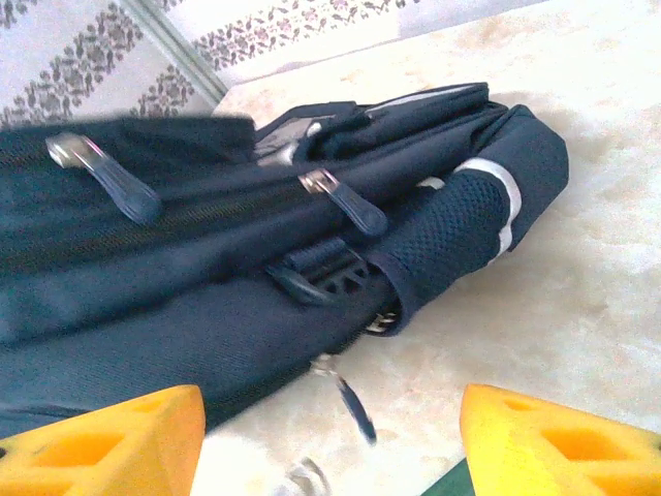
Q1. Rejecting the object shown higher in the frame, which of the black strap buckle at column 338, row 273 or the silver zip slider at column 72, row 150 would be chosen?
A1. the black strap buckle

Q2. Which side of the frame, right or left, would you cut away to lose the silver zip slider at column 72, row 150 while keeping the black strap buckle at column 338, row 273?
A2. left

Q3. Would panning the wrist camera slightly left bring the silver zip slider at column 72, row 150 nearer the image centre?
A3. yes

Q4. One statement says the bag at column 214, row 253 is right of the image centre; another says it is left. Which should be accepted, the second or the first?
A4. the second

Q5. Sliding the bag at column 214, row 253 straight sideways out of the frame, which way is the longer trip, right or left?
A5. right

